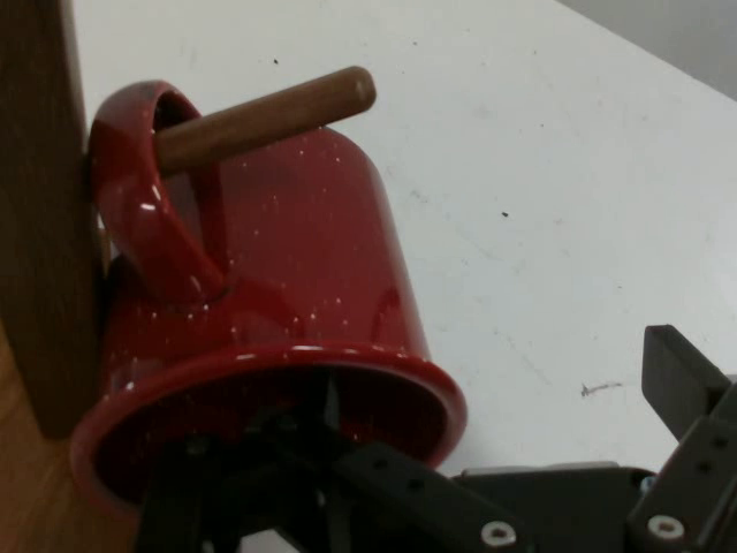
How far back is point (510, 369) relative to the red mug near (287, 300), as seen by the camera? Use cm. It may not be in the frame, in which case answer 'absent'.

15.0

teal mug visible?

No

